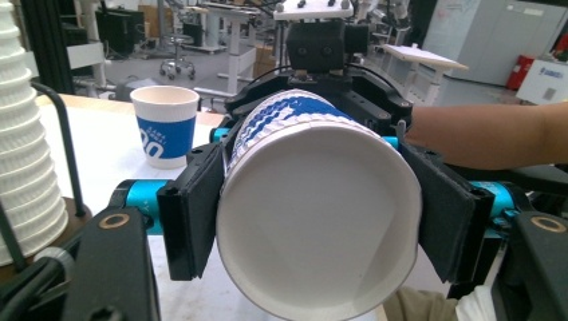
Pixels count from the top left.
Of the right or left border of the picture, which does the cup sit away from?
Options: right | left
right
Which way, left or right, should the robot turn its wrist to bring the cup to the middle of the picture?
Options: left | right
left
